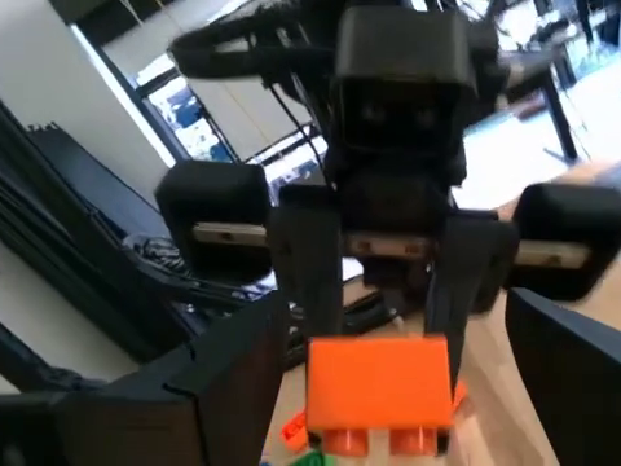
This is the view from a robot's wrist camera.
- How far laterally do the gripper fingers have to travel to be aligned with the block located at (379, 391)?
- 0.3 inches to the left
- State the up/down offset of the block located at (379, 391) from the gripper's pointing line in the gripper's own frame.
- 0.3 inches down
